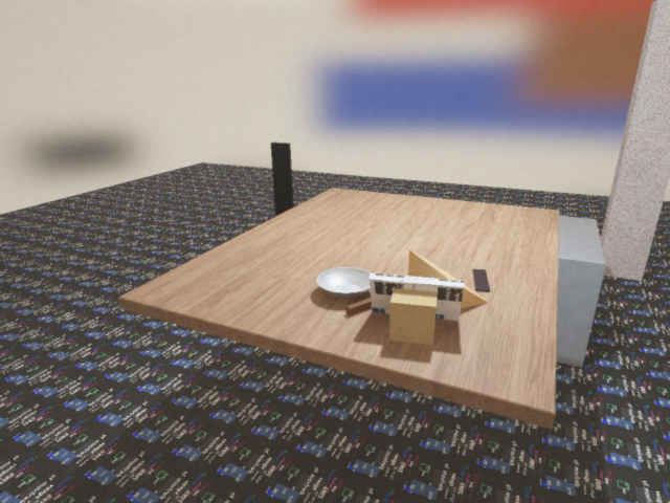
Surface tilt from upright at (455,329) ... 90 deg
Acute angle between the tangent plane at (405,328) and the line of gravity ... 0 deg
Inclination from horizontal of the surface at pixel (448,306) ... 63 deg
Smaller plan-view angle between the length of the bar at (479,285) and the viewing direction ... 13 deg
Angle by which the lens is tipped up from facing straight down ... 68 deg
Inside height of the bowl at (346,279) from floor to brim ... 2.7 cm
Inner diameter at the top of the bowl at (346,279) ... 12.0 cm
